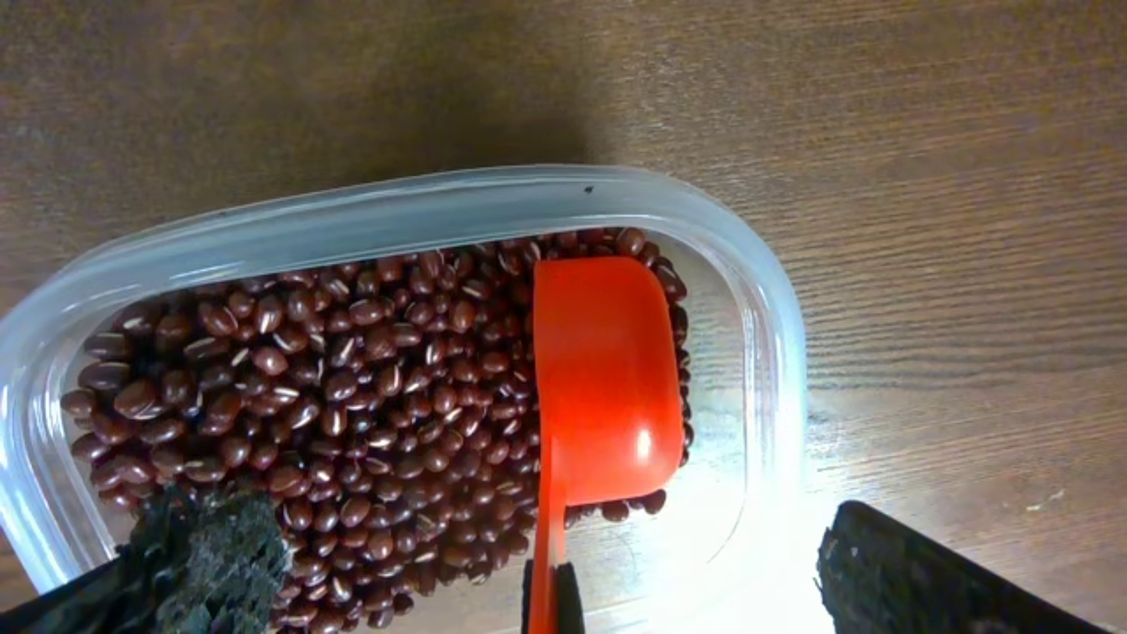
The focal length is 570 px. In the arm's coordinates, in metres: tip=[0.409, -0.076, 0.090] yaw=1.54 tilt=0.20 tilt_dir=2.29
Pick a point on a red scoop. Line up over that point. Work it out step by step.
Red scoop: at (608, 379)
Where the gripper would land: (529, 393)
Gap right in the image ≈ 0.016 m
Gap up in the image ≈ 0.011 m
Image right, in the arm's axes = (cos(yaw), sin(yaw)) = (cos(1.54), sin(1.54)) = (0.031, 1.000)
Image up, in the arm's axes = (-sin(yaw), cos(yaw)) = (-1.000, 0.031)
Move = gap right · image right + gap up · image up = 0.016 · (0.031, 1.000) + 0.011 · (-1.000, 0.031) = (-0.011, 0.016) m
New position = tip + move = (0.409, -0.076) + (-0.011, 0.016) = (0.398, -0.060) m
Distance to move = √((-0.011)² + 0.016²) = 0.019 m
Lined up before the move (within 0.02 m)? 0.019 < 0.02, so yes
